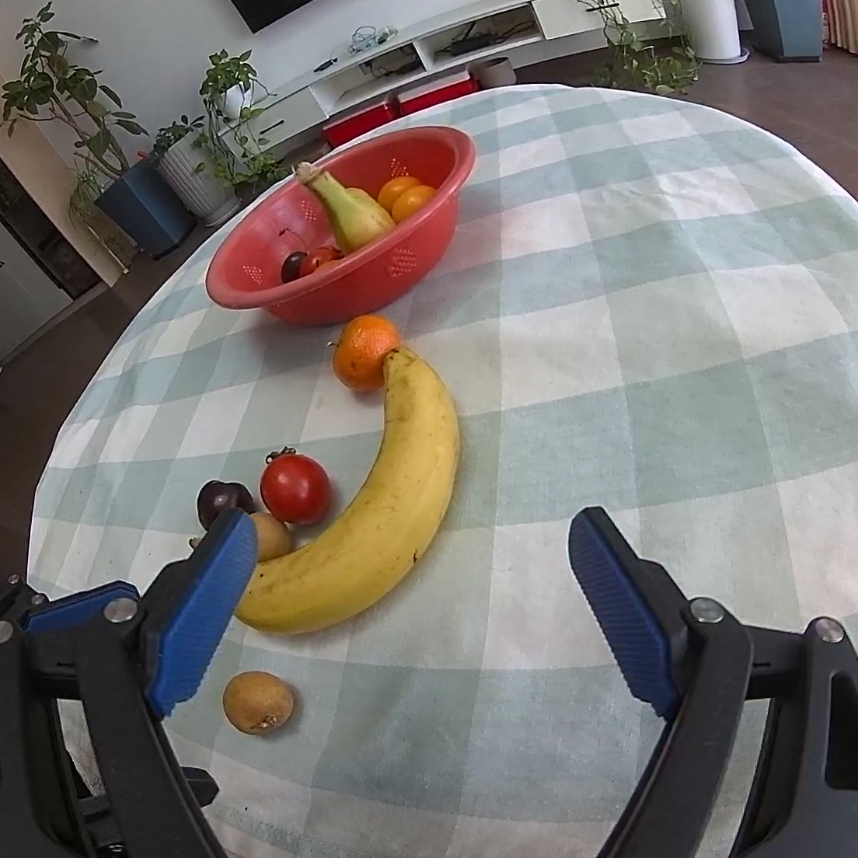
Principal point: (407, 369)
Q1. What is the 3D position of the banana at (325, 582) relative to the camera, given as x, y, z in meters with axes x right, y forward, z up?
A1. -0.030, 0.153, -0.067

